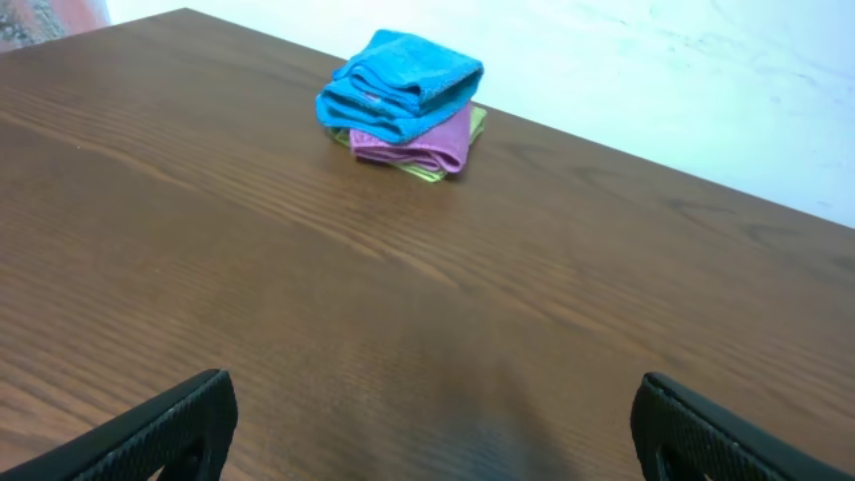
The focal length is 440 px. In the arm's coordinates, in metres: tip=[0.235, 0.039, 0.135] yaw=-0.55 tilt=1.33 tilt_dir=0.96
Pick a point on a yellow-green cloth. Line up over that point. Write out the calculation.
Yellow-green cloth: at (432, 175)
Going straight down, the gripper lands: below the picture
Gap right in the picture ~ 0.033 m
Gap up in the picture ~ 0.319 m
Picture right, in the arm's axes = (cos(yaw), sin(yaw)) = (cos(-0.55), sin(-0.55)) = (0.853, -0.523)
Picture up, in the arm's axes = (-sin(yaw), cos(yaw)) = (0.523, 0.853)
Move = gap right * picture right + gap up * picture up = 0.033 * (0.853, -0.523) + 0.319 * (0.523, 0.853) = (0.195, 0.255) m
Goal = tip + move = (0.235, 0.039) + (0.195, 0.255) = (0.430, 0.294) m
Distance to move = sqrt(0.195**2 + 0.255**2) = 0.321 m
Lined up before moving (within 0.02 m)? 0.321 >= 0.02, so no
